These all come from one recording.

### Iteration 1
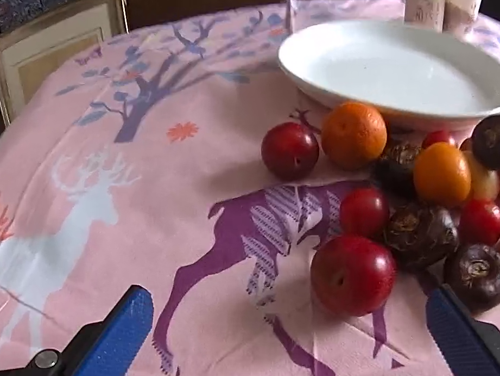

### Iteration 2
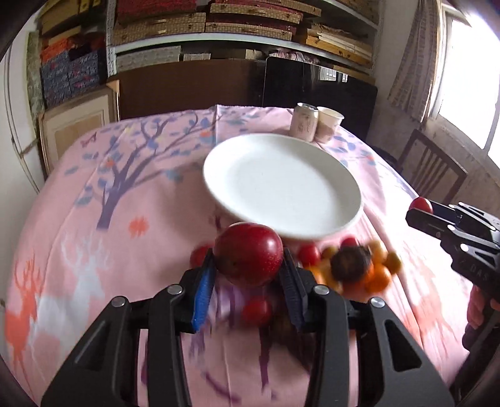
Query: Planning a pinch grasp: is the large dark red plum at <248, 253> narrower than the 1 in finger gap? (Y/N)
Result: N
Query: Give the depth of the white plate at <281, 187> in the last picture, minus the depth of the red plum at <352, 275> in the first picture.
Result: 6.4 in
